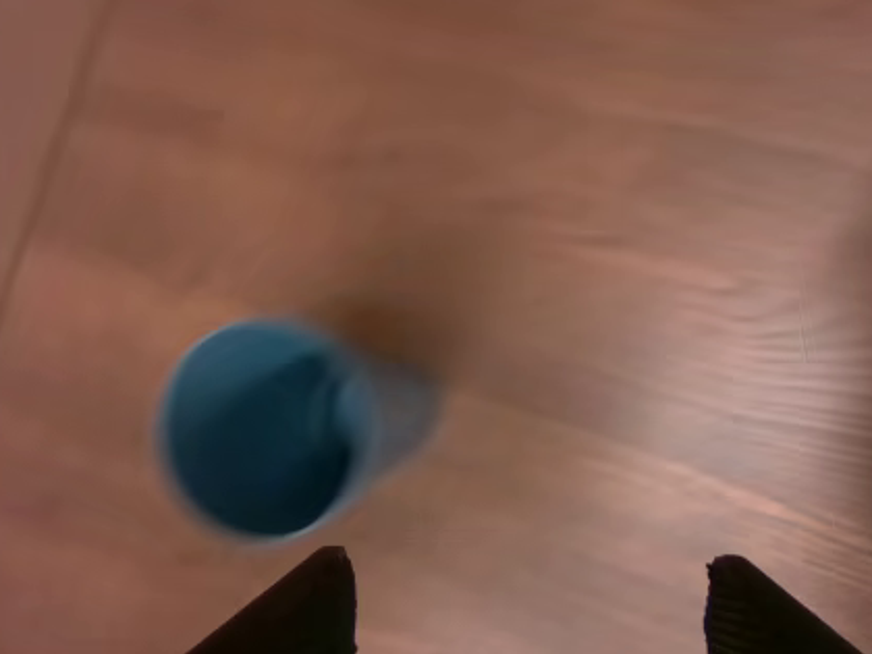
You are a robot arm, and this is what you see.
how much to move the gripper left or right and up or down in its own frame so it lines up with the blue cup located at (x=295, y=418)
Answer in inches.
5.5 in to the left and 5.5 in down

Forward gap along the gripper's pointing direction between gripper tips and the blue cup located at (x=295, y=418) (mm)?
258 mm

